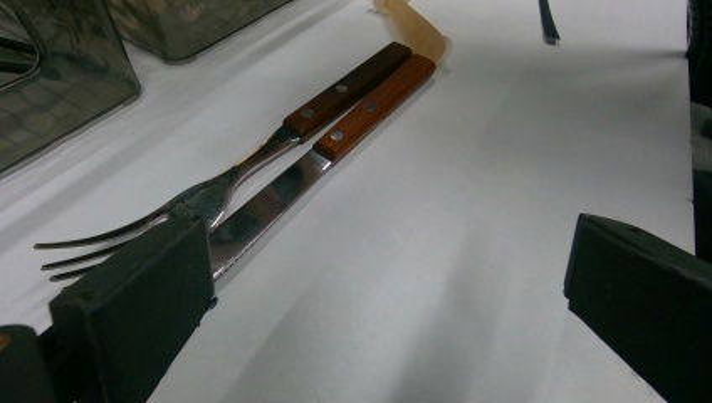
I want to know how far the knife at x=277, y=197 is from the camera. 14.8 centimetres
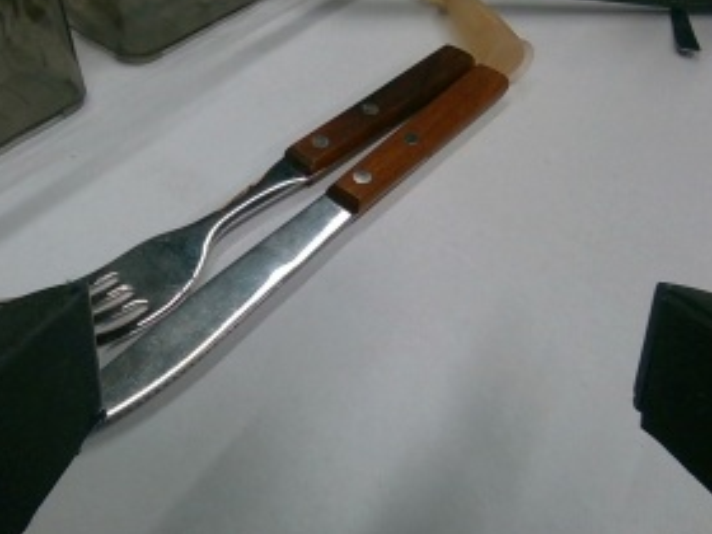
I want to know how far the fork at x=199, y=247 is from the camera. 15.5 centimetres
